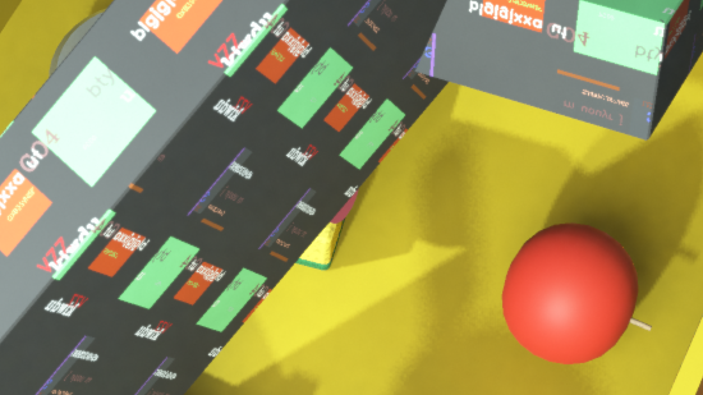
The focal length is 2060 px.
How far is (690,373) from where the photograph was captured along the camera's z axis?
0.800 meters

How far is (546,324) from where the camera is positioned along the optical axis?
0.936 m

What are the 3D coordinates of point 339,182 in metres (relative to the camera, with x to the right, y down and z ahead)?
(-0.005, -0.006, 0.865)

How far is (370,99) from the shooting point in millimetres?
825

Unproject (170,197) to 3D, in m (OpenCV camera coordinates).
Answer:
(-0.064, 0.000, 0.731)

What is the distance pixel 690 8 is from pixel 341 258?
0.259m

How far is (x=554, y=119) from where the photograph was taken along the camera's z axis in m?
1.045

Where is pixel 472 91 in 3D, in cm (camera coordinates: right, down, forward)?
(6.2, -5.4, 105.1)

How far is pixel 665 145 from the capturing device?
1040 mm

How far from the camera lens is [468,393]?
0.974 m

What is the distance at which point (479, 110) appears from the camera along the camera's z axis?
3.432 feet

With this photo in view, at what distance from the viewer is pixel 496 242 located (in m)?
1.011

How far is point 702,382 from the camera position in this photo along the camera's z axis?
98.3 centimetres
